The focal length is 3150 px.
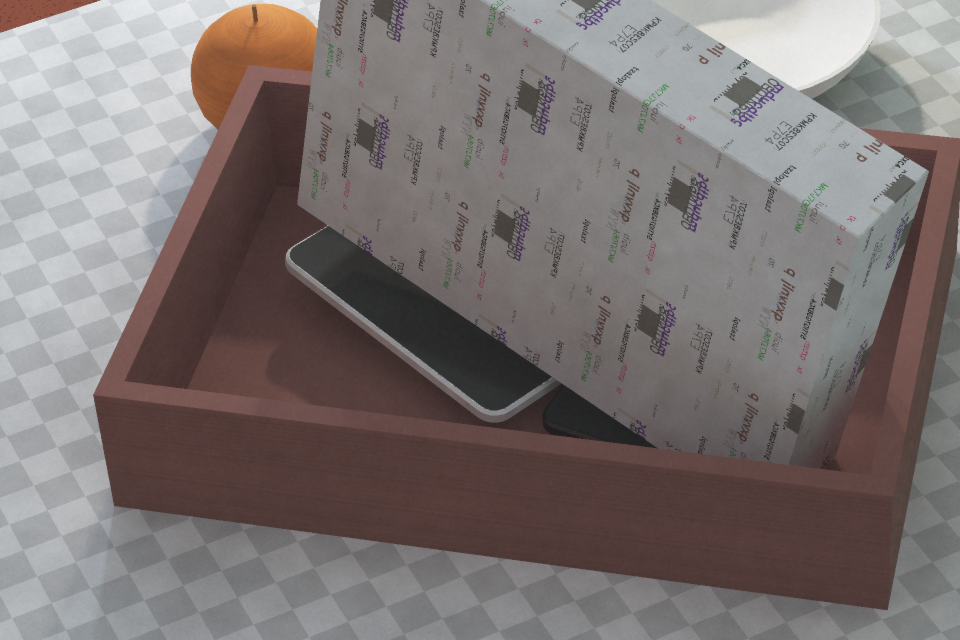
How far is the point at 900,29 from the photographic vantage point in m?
1.795

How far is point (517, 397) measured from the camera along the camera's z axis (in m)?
1.554

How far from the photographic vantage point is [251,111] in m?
1.653

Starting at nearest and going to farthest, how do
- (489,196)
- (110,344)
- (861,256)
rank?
1. (861,256)
2. (489,196)
3. (110,344)

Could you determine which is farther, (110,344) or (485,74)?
(110,344)

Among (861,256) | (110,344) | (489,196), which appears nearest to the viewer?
(861,256)

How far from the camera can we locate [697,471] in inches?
56.43

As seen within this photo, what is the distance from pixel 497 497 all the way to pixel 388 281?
0.587 ft

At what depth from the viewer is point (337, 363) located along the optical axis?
1607mm

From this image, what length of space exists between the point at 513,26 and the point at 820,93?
33.9cm

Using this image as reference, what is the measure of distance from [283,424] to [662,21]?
25.9 cm

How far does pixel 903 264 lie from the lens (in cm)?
164.0

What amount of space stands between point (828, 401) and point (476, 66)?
0.226m

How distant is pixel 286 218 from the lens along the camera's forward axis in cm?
169.6

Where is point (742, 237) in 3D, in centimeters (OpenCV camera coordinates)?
(11.7, -3.7, 140.2)

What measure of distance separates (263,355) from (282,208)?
0.117 meters

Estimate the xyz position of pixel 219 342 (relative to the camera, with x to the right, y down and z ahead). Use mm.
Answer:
(-134, 12, 1624)

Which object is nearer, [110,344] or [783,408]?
[783,408]

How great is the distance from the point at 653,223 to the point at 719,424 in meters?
0.112

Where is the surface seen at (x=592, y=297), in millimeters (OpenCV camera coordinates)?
(53, -11, 1493)

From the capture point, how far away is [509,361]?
1.572 meters

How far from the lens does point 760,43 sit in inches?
70.31
